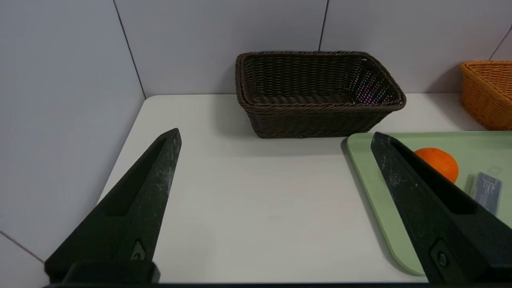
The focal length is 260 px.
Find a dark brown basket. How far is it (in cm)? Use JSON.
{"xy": [313, 94], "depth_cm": 60.2}
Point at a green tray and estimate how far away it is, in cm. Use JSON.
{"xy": [481, 149], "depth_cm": 48.5}
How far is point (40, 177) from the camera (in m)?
0.303
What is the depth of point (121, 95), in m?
0.507
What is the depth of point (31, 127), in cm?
29.2
